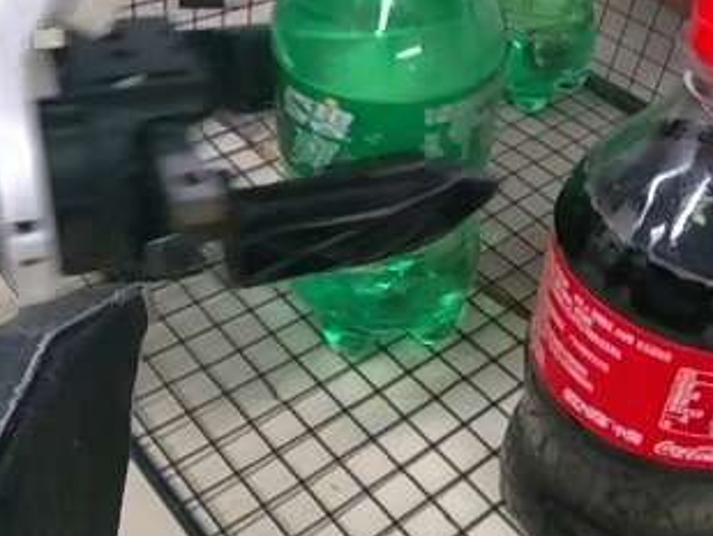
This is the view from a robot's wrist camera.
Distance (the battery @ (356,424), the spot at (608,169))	Can't see any battery.
cola pixel	(674,294)
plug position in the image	Not in the image.
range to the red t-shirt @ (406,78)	Not visible.
